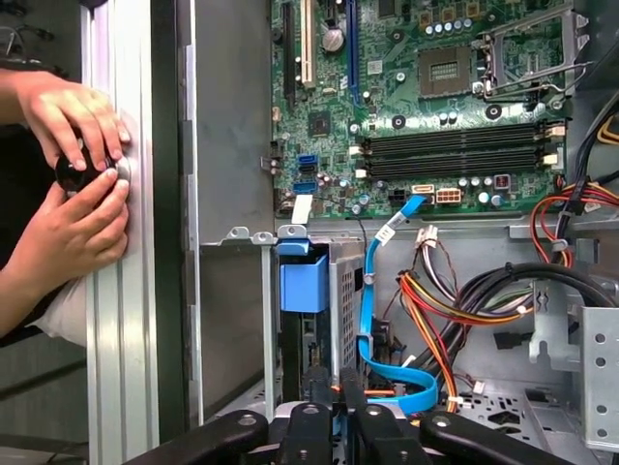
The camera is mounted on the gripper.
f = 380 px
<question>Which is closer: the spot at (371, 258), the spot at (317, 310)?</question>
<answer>The spot at (317, 310) sits closer.</answer>
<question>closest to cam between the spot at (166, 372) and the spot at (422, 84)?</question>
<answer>That's the spot at (166, 372).</answer>
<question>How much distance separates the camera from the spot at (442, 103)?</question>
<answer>The depth is 32.2cm.</answer>
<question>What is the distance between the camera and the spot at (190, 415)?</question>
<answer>About 22.7cm from the camera.</answer>
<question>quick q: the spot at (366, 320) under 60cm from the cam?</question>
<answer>Yes</answer>
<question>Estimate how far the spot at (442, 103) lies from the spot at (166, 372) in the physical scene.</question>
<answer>Roughly 29.2cm in a straight line.</answer>
